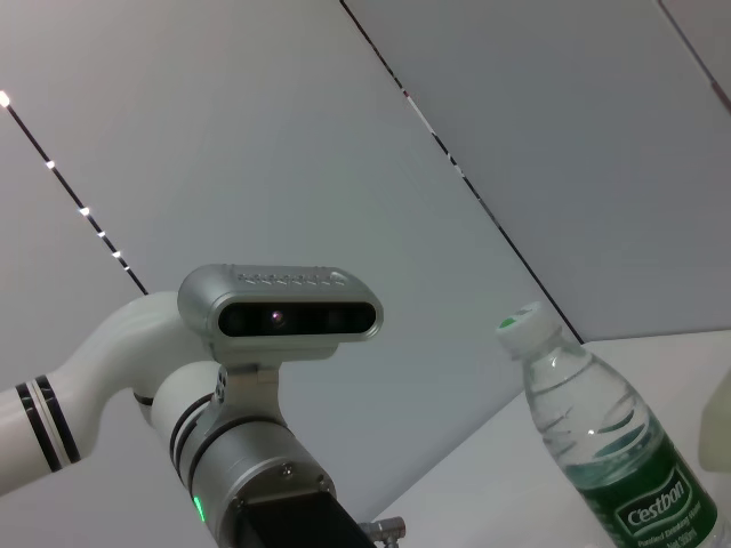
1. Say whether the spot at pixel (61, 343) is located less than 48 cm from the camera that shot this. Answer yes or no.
no
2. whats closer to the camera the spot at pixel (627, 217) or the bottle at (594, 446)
the bottle at (594, 446)
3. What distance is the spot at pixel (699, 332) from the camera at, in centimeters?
about 69.9 cm
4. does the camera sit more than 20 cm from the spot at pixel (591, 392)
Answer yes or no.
yes
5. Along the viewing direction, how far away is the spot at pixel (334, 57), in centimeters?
about 86.9 cm
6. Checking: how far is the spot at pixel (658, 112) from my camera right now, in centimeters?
about 57.0 cm
